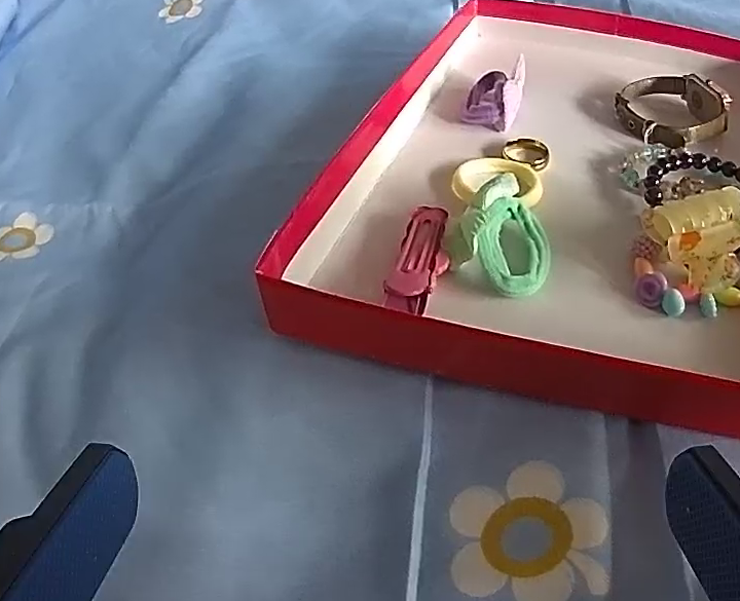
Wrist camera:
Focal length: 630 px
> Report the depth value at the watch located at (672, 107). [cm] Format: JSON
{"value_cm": 31.6}
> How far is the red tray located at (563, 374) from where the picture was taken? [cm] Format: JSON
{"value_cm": 18.0}
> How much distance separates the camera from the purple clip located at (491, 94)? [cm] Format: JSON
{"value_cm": 31.4}
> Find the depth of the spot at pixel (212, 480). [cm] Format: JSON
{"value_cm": 20.1}
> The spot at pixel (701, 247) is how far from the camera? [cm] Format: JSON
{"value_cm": 20.2}
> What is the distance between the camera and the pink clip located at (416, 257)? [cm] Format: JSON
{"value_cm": 22.9}
